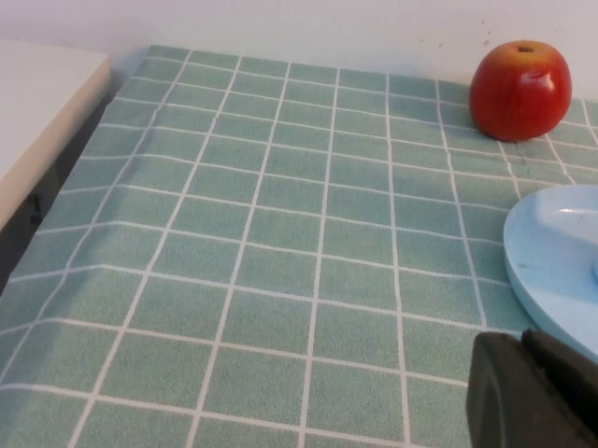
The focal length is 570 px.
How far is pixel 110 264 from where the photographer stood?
0.334 meters

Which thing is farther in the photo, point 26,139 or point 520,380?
point 26,139

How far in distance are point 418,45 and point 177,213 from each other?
313 millimetres

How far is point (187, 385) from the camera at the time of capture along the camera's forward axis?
27.7 cm

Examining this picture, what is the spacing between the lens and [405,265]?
0.364 m

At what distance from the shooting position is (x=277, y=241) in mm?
368

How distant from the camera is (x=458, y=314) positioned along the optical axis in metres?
0.335

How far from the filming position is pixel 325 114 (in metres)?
0.507

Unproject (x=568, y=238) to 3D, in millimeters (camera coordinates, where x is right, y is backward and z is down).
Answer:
(184, -395, 6)

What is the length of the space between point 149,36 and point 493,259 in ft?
1.308

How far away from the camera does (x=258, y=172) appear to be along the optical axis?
428 millimetres

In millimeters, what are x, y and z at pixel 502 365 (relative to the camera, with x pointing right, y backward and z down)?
(34, -98, 23)

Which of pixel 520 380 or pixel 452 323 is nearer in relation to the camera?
pixel 520 380

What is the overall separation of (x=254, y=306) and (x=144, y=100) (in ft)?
0.837

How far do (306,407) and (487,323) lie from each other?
0.406 ft

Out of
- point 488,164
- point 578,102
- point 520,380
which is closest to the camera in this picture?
point 520,380

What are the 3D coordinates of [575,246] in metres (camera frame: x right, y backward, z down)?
(0.186, -0.388, 0.012)

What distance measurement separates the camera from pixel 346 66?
577mm

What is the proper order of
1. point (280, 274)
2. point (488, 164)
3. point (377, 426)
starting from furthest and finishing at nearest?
point (488, 164), point (280, 274), point (377, 426)

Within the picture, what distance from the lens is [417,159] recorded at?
18.17 inches

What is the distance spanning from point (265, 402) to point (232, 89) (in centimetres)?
33.2

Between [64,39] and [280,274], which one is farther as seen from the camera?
[64,39]

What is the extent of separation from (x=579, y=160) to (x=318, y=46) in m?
0.263
